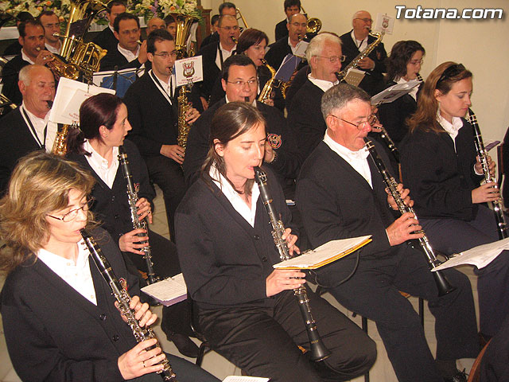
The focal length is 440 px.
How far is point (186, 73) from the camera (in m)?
4.352
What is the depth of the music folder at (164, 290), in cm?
243.0
